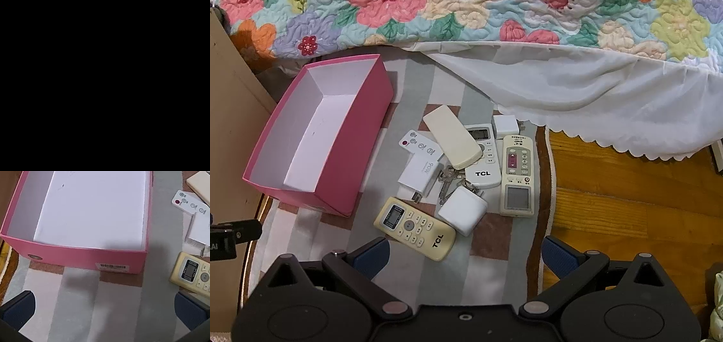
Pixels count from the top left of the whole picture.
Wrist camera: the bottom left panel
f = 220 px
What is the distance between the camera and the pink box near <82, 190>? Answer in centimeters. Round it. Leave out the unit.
41
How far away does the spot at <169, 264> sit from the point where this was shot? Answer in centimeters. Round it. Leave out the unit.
36
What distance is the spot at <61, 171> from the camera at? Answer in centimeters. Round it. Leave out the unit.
43
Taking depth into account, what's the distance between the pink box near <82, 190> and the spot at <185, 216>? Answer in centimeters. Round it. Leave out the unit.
21
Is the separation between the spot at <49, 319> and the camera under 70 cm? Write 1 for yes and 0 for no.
1
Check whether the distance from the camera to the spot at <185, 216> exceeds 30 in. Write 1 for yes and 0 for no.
0
